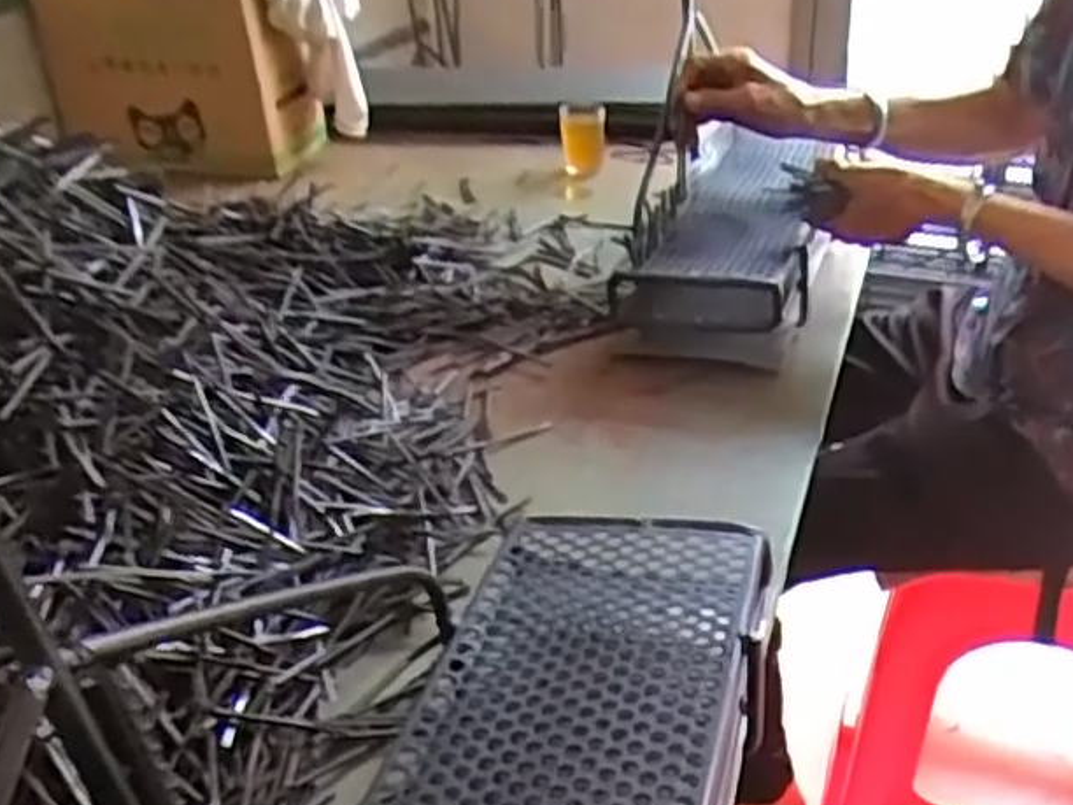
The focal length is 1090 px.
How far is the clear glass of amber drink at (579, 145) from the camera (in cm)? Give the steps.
Endpoints: (582, 105), (582, 178)
Physical span ~ 9.1 cm
Span in the image = 178 - 105 = 73 px
Distance = focal length * physical span / span in the image = 1090 * 9.1 / 73 = 135.9 cm
